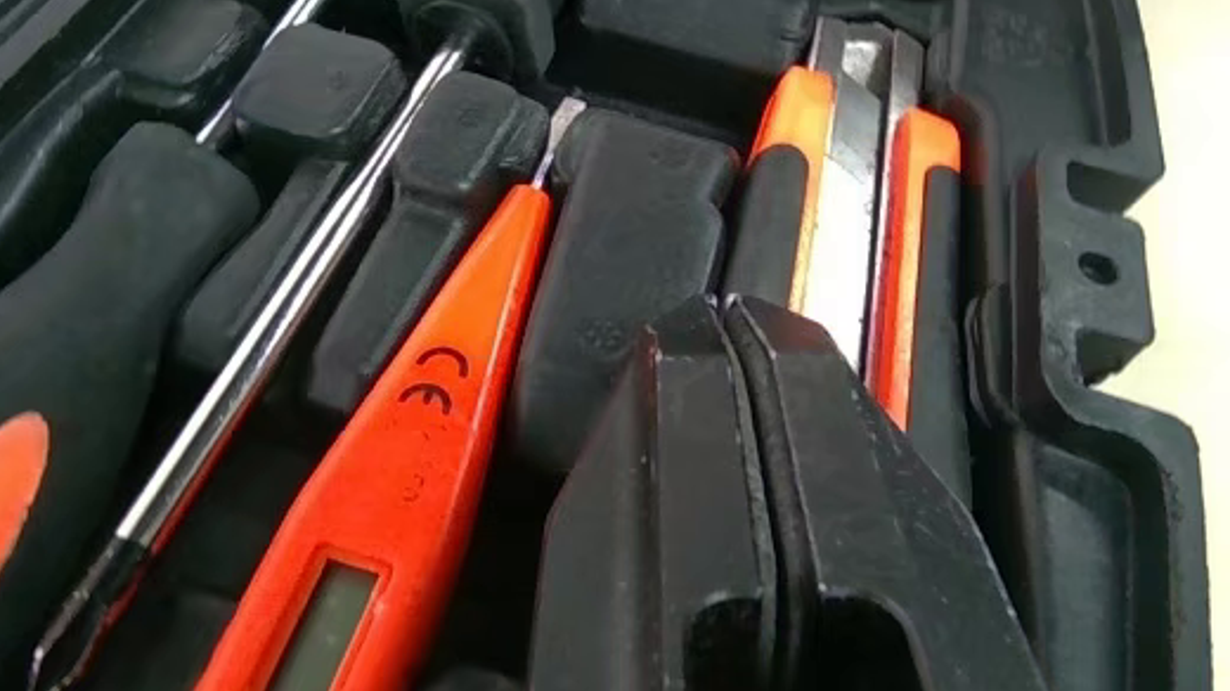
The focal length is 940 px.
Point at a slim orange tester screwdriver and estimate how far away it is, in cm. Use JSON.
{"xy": [374, 564], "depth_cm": 8.5}
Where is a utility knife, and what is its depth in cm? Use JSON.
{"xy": [847, 218], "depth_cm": 12.1}
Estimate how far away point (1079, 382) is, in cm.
10.0
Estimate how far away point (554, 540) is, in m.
0.065
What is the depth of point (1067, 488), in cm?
9.5
